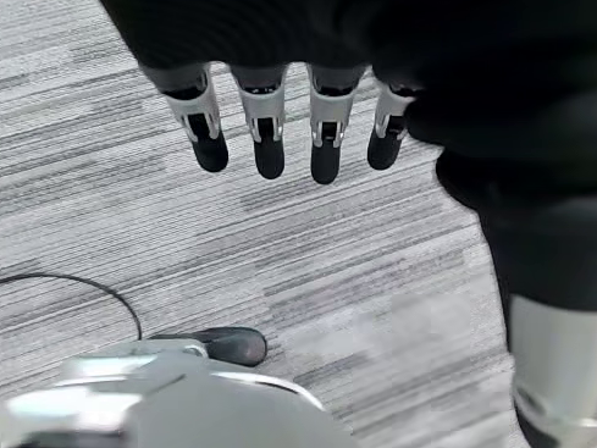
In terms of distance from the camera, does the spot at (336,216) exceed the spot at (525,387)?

yes

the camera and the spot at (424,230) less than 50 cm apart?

no

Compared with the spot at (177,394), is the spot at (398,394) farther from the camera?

yes

